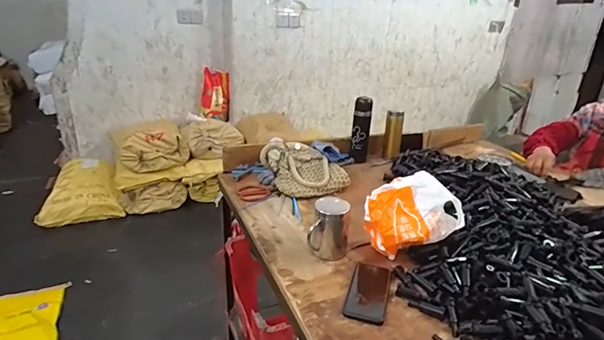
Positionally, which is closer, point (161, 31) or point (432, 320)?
point (432, 320)

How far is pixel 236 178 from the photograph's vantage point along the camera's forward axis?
1191mm

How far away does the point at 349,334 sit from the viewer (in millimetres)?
646

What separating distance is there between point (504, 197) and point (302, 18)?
201.1 cm

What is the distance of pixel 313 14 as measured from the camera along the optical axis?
8.492 ft

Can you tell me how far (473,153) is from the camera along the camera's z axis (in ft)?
4.859

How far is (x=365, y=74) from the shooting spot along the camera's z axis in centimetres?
283.0

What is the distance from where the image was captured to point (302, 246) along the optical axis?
87.5 cm

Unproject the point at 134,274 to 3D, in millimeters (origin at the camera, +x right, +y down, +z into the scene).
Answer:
(-786, 489, 1787)

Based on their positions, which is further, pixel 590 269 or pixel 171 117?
pixel 171 117

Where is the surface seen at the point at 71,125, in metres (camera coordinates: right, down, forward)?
(-1.425, -0.278, 2.361)

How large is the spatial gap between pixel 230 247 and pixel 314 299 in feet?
1.773

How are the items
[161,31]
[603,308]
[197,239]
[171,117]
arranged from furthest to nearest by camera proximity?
[171,117]
[161,31]
[197,239]
[603,308]

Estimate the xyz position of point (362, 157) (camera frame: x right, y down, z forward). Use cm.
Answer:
(21.4, -4.2, 134.4)

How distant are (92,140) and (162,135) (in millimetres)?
686

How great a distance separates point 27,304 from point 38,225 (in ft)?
1.982

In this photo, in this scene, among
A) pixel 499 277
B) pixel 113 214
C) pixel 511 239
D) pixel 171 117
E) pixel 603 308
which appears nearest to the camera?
pixel 603 308

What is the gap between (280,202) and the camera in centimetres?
106.2

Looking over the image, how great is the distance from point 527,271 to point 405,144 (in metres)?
0.870

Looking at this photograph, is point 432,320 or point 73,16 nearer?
point 432,320

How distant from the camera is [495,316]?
651 millimetres

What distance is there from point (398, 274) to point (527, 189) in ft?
1.773

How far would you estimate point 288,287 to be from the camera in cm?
74.9
